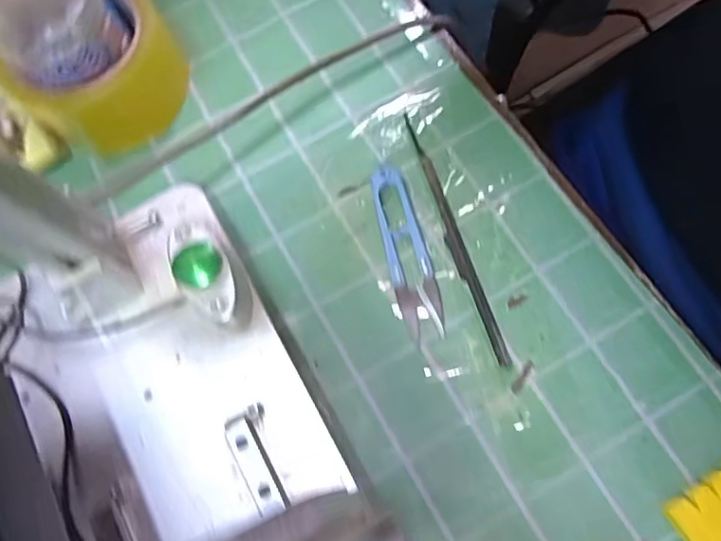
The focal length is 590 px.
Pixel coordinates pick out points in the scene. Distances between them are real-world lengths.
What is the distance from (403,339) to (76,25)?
0.801 feet

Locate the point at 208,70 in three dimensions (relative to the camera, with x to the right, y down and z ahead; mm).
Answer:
(-101, -134, 401)

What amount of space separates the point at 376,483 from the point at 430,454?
0.101ft

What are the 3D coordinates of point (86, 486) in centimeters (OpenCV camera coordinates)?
(-13.2, 10.5, 29.9)

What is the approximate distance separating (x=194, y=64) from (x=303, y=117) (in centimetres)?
8.8

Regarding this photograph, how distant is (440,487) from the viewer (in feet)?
0.96

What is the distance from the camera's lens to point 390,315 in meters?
0.33

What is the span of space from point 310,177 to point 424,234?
0.08 meters

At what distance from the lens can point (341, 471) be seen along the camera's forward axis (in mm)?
290

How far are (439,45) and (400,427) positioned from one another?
0.24 metres

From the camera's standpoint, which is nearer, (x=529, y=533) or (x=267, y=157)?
(x=529, y=533)

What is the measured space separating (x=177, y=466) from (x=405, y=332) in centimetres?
13.2

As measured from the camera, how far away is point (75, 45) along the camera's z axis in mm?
332

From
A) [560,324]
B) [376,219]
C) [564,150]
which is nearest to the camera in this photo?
[560,324]

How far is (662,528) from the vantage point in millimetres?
273

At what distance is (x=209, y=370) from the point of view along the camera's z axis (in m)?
0.32

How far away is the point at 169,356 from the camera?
0.32 meters

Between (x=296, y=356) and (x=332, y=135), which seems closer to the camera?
(x=296, y=356)

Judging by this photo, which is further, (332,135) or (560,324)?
(332,135)

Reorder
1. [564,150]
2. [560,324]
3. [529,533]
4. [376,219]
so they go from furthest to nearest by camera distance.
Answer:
[564,150] > [376,219] > [560,324] > [529,533]

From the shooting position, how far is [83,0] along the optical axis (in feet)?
1.07

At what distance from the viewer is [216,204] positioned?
0.37 metres

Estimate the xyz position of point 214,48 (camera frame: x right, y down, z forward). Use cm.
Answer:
(-9.7, -14.9, 40.1)
